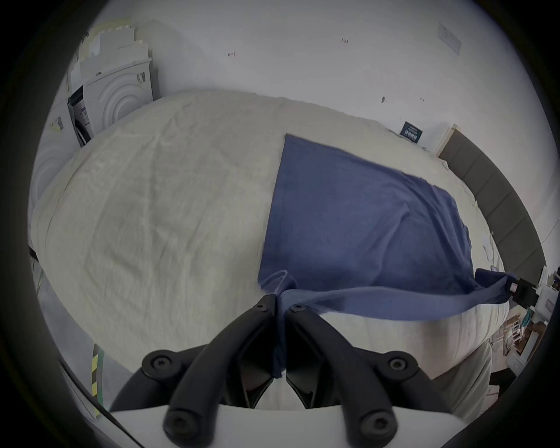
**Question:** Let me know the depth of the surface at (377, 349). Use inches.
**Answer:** 5.9 inches

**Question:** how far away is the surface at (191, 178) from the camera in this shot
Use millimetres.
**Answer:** 267 millimetres

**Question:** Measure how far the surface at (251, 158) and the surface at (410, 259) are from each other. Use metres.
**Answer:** 0.369 metres

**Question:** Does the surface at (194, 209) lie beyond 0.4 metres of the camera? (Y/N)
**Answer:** N

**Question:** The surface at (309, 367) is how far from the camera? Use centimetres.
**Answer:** 6.1 centimetres

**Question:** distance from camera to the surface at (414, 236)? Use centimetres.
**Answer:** 27.3 centimetres

